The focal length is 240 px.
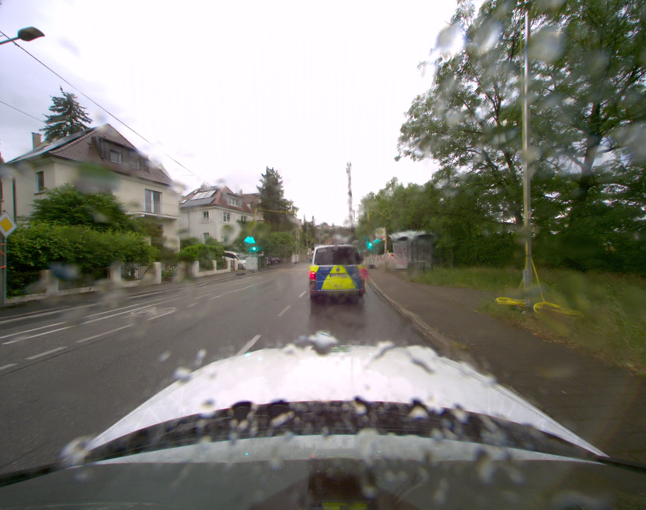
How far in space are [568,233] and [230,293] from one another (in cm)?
1390

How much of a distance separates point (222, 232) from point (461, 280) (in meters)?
32.4

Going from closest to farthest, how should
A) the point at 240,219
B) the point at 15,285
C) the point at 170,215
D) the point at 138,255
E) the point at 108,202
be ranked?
the point at 15,285 → the point at 138,255 → the point at 108,202 → the point at 170,215 → the point at 240,219

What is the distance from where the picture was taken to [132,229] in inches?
600

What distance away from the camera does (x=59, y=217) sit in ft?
41.0

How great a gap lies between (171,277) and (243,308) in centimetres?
1457

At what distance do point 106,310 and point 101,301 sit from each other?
1882 millimetres

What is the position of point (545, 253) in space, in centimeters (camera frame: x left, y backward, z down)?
(-1031, -1142, -1)

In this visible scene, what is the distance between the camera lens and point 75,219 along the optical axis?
510 inches

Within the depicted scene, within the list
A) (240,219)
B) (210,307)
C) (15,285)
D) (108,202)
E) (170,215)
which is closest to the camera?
(210,307)

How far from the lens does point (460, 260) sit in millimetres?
18673

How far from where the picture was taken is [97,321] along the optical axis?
5.70 metres

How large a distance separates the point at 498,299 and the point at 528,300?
0.56m

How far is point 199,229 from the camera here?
34680 mm

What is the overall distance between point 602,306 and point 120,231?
671 inches

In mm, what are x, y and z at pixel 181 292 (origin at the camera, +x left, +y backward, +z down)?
(6421, -10624, 1696)

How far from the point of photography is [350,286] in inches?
303

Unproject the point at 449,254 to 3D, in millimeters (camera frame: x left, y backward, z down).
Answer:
(-10776, -21379, 78)

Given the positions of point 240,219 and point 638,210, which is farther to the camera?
point 240,219

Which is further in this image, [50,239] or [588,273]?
[588,273]

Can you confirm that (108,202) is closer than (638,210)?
No

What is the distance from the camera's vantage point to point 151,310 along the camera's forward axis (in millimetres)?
6870

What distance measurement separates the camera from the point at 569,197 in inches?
496
